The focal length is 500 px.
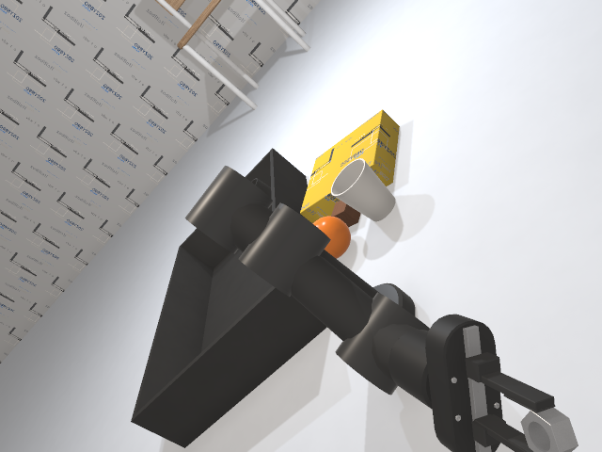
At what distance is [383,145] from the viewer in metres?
0.996

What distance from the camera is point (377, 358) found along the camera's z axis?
54.8cm

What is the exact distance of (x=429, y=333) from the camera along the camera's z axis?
451 millimetres

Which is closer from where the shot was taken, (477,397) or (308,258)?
(477,397)

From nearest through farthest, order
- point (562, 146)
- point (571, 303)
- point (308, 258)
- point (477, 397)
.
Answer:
point (477, 397) < point (571, 303) < point (308, 258) < point (562, 146)

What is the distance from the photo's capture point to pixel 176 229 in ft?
7.197

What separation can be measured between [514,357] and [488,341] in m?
0.113

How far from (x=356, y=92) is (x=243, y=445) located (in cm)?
100.6

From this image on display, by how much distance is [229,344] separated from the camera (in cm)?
83.7

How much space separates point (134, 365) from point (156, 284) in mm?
432

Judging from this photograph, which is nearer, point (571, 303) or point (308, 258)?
point (571, 303)

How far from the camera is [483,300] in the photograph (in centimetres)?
60.8

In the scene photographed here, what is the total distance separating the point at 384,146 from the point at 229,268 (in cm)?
57.8

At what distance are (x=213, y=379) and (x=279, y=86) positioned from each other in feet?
5.740

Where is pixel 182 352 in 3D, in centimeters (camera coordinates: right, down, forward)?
(-26.3, 28.2, 112.1)

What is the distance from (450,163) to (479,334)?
0.474m

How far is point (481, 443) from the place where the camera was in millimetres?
420

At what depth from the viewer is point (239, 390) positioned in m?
0.891

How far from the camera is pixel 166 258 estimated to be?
79.19 inches

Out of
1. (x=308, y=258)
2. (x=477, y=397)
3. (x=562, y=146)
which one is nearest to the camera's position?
(x=477, y=397)

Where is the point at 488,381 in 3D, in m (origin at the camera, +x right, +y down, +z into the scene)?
(0.152, 0.126, 0.402)

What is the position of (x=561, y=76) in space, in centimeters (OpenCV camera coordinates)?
(39.6, -22.7, 75.6)
